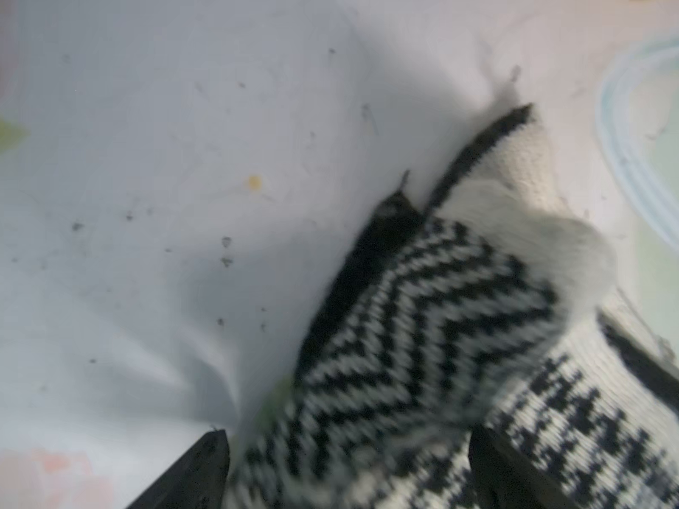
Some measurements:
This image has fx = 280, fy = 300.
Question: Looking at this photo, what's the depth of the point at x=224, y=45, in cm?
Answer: 9.0cm.

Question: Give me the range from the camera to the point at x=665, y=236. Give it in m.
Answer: 0.147m.

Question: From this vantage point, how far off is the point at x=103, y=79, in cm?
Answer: 8.4cm.

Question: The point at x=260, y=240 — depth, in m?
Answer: 0.099m.

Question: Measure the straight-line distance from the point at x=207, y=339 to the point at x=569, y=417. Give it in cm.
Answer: 16.3cm.

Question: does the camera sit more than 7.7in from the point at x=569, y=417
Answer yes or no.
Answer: No.

